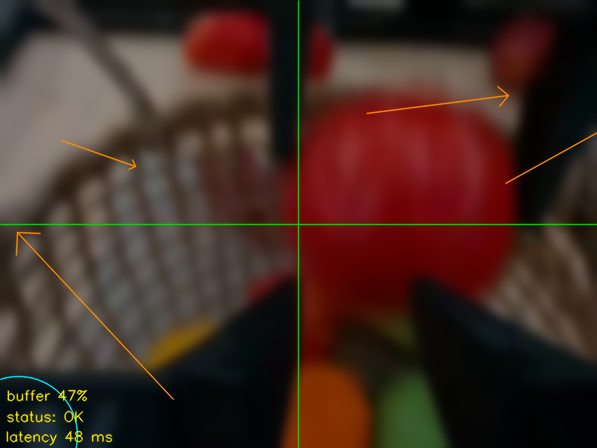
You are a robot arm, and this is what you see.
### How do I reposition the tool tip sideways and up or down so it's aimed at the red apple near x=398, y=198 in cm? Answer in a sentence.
Along its own axes, the gripper should go toward the red apple near x=398, y=198 by 1.1 cm right and 2.3 cm up.

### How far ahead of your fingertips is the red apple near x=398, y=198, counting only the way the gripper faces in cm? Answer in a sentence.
Along the gripper's pointing direction, the red apple near x=398, y=198 lies ahead of the fingertips by 1.8 cm.

